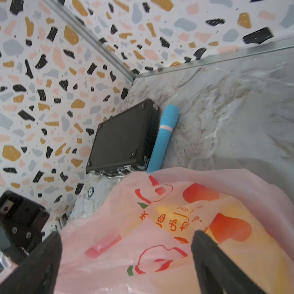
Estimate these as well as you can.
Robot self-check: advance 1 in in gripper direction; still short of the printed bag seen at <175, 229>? yes
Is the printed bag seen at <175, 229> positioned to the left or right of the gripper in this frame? Hmm, right.
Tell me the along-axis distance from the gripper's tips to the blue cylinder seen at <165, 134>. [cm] Approximately 34.4 cm.
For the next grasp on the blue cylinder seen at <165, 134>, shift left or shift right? Right, judging by the image.
